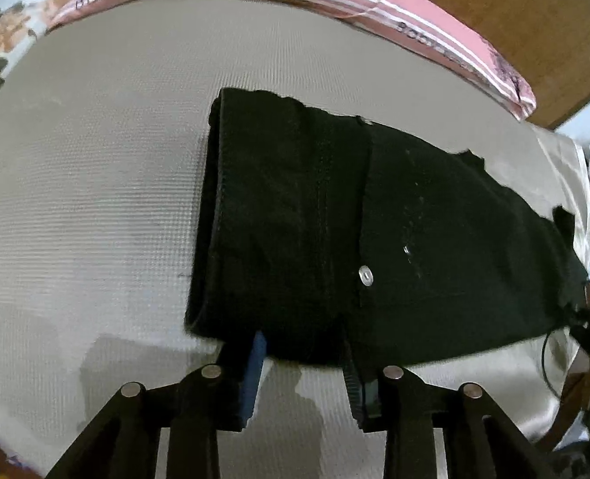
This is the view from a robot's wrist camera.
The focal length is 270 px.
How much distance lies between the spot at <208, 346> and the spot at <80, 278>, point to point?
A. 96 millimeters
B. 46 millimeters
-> A.
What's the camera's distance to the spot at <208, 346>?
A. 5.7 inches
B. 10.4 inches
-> A.
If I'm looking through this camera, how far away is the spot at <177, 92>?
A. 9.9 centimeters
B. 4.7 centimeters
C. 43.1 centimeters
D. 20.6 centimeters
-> D.
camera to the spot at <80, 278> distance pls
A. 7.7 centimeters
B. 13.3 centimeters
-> B.
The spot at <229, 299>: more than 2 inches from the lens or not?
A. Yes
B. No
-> A.
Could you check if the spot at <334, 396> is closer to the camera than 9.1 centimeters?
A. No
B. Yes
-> A.
